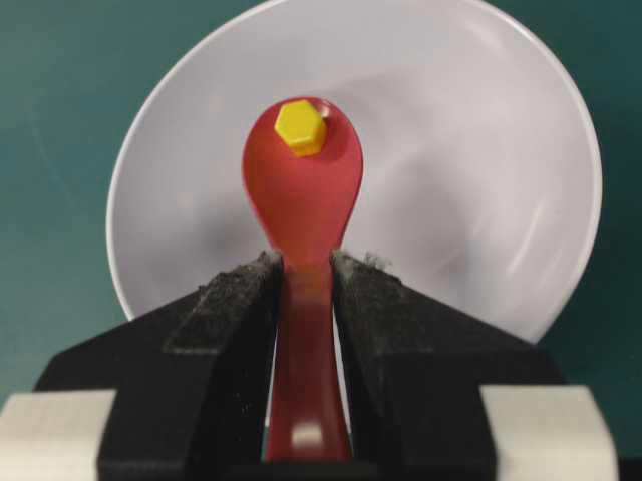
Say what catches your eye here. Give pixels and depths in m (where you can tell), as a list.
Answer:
- bowl (471, 179): 0.245 m
- spoon (305, 210): 0.180 m
- block (301, 128)

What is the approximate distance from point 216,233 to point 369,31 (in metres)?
0.098

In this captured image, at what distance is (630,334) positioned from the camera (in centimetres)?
22.7

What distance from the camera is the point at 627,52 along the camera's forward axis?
0.271 m

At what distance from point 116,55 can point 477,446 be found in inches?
12.58

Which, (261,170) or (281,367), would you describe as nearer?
(281,367)

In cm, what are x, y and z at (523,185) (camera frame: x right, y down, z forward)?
(6.9, -2.2, 21.9)

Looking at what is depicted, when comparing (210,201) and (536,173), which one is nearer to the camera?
(536,173)

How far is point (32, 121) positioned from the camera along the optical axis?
1.098 feet

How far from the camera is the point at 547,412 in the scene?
0.247ft

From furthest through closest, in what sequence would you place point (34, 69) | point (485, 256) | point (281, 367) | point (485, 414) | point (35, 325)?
point (34, 69)
point (35, 325)
point (485, 256)
point (281, 367)
point (485, 414)

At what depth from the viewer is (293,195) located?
182 millimetres

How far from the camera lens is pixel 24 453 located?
7.0 cm

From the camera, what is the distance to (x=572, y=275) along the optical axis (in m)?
0.179

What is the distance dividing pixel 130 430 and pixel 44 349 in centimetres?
23.1

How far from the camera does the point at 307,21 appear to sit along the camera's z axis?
251 mm

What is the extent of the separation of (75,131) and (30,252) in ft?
0.215

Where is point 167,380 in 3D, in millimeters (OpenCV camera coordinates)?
(-19, 16, 82)
